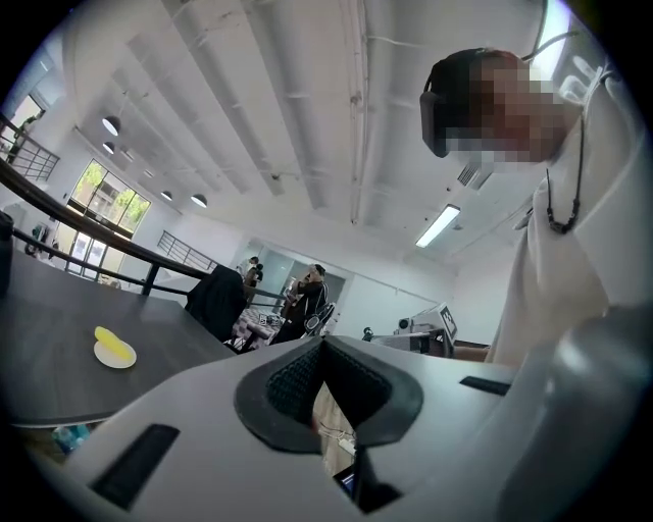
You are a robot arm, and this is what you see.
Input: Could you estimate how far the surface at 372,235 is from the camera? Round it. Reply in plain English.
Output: Its depth is about 3.5 m.
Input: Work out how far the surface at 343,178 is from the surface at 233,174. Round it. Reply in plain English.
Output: Around 2.9 m, point to point.
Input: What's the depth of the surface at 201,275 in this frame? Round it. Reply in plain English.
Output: Depth: 1.0 m.
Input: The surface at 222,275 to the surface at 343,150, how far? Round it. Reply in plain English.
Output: roughly 2.4 m
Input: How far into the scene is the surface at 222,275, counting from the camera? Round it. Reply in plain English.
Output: 1.1 m.
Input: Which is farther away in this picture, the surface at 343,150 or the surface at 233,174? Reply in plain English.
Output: My answer is the surface at 233,174.
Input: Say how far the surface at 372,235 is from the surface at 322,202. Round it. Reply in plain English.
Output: They're about 1.4 m apart.
